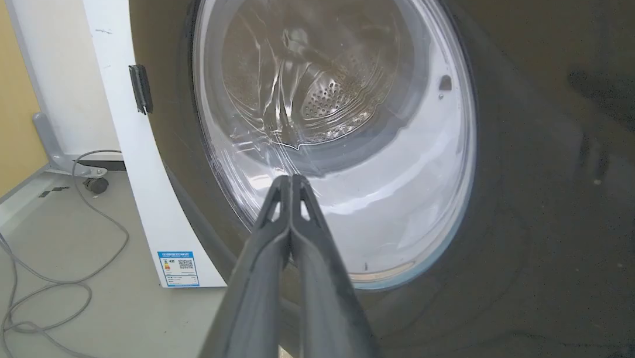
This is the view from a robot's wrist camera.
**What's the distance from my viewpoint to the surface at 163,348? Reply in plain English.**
It's roughly 517mm from the lens.

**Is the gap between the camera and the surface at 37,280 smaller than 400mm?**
no

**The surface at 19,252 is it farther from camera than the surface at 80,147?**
no

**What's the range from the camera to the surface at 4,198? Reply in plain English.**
Somewhere near 710mm.

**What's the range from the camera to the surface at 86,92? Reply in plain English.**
I'd estimate 820mm.

